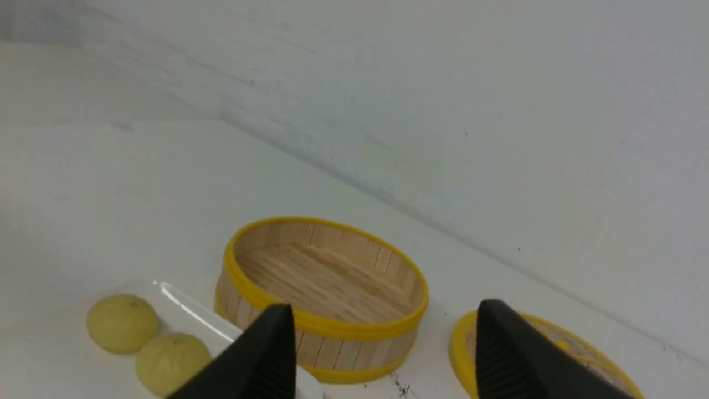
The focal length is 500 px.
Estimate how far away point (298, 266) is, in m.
0.60
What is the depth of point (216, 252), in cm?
62.6
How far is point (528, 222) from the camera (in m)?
0.83
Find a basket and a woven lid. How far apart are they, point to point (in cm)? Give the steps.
Basket: at (306, 262), depth ≈ 61.3 cm
Woven lid: at (458, 361), depth ≈ 53.1 cm
Difference in the image plane ≈ 19.5 cm
Depth difference = 61.3 - 53.1 = 8.2 cm
Total distance = √(difference in the image plane² + depth difference²) = √(19.5² + 8.2²) = 21.2 cm
